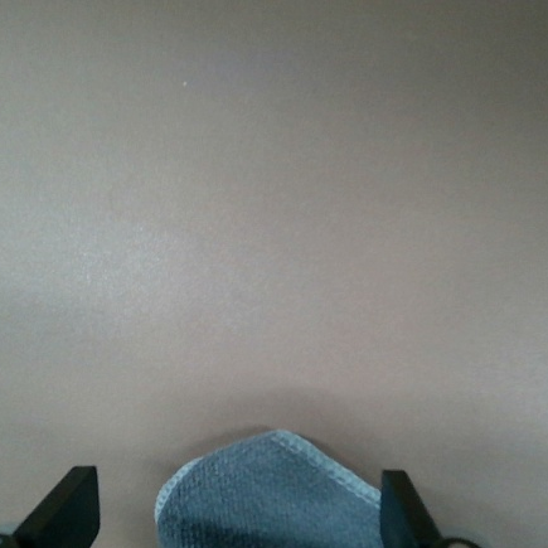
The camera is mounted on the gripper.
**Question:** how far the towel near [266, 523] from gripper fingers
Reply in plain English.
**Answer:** The towel near [266, 523] is 0.021 m away.

